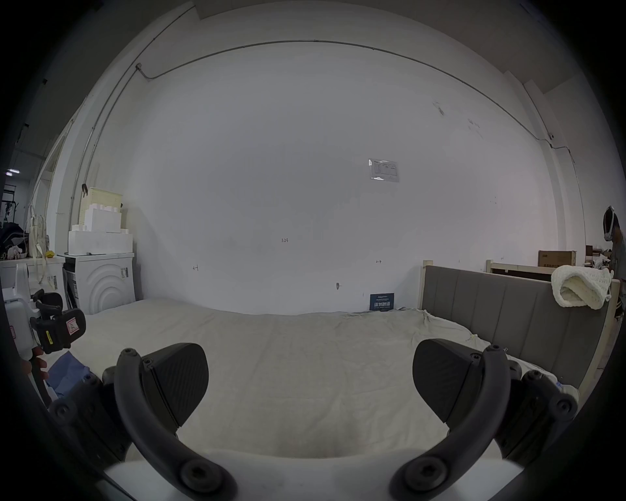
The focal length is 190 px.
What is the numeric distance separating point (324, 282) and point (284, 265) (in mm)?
279

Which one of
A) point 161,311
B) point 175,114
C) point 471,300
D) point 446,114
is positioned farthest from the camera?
point 446,114

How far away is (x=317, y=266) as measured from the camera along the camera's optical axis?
1.160 metres

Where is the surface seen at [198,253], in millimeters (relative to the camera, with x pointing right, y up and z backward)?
(-802, -18, -1134)

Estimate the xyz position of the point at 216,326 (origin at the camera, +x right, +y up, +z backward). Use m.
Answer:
(-0.501, -0.390, -0.828)

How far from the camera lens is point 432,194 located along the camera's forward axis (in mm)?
1181

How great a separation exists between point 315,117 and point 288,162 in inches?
17.17

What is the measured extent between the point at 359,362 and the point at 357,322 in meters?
0.374

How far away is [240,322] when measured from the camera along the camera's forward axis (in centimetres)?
92.5

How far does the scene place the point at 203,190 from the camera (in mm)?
1131

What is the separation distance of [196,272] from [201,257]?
0.118 m

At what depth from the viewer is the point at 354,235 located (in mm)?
1167

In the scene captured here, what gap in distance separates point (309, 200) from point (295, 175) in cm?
19.5

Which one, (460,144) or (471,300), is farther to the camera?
(460,144)

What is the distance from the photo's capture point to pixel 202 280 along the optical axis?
1.135 metres

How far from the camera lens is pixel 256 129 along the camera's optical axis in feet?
3.730

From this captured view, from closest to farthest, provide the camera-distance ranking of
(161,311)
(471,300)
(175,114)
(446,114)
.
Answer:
(471,300) < (161,311) < (175,114) < (446,114)

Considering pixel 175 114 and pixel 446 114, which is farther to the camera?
pixel 446 114

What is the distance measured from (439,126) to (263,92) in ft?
5.149

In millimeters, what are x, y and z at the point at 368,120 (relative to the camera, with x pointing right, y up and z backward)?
(429, 1006, -1161)

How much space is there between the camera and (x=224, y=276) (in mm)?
1141

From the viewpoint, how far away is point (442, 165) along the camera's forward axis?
3.874 feet
